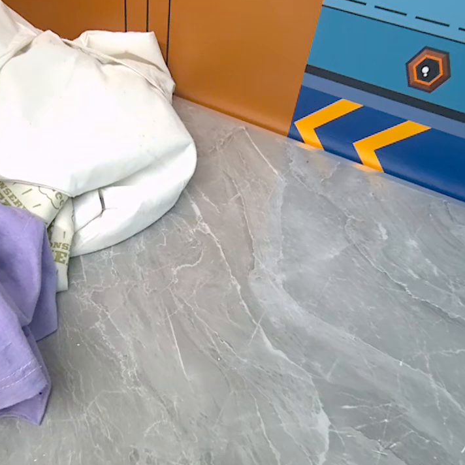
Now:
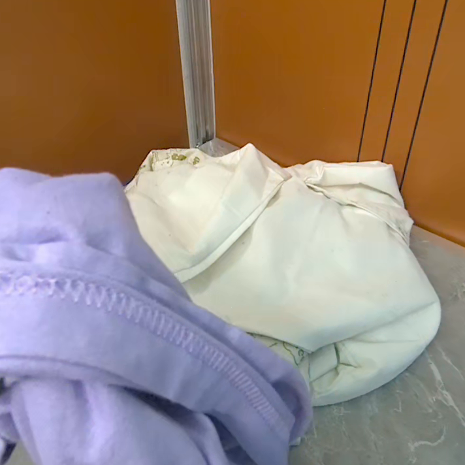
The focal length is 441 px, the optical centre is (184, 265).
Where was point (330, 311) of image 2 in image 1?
[85, 152]
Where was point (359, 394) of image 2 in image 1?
[127, 236]
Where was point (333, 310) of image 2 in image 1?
[89, 151]
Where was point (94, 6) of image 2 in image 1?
out of view
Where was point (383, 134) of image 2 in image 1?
[143, 10]
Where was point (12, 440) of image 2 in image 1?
moved
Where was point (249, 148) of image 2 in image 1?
out of view
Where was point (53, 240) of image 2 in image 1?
moved
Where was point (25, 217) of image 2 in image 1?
moved
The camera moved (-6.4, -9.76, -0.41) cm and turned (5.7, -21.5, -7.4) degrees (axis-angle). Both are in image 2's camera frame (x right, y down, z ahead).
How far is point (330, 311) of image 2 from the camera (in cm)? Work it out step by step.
In image 1: (85, 152)
Lens distortion: small, but non-square pixels can throw off triangulation
Depth by eye ≈ 41.9 cm
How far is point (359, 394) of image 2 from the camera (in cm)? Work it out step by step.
In image 1: (127, 236)
Lens distortion: small, but non-square pixels can throw off triangulation
Depth by eye ≈ 42.6 cm
